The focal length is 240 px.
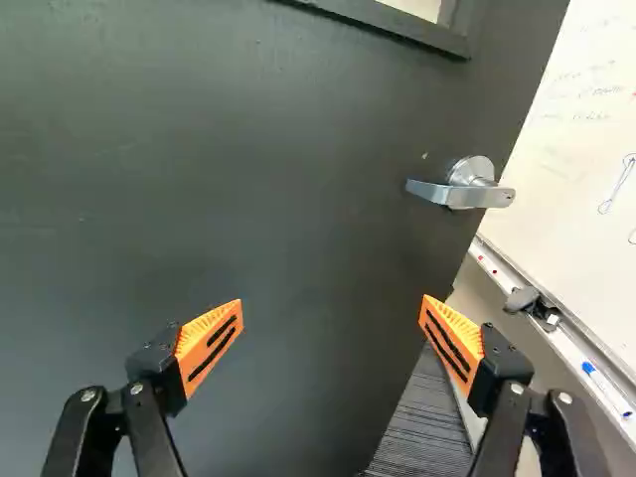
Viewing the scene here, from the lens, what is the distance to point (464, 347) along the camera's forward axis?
0.13 m

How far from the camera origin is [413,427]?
0.99m

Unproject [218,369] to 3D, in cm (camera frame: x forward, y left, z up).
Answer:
(38.4, 17.7, -19.4)

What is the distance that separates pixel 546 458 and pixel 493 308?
1214 mm

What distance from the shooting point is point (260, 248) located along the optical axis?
0.31 metres

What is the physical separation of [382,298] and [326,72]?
34.8 centimetres

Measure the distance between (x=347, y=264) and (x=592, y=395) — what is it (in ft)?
1.92

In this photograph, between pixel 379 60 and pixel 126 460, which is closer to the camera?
pixel 379 60

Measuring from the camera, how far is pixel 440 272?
17.56 inches

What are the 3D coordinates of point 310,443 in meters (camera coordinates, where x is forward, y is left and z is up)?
(0.606, 0.042, -0.500)

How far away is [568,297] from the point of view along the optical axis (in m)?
0.61

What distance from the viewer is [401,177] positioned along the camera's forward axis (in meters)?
0.33

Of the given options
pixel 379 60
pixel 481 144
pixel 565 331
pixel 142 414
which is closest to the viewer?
pixel 142 414

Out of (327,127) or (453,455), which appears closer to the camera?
(327,127)

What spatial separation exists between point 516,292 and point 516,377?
75.4cm

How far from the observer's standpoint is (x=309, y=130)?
10.46 inches

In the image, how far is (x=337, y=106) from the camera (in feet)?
0.86
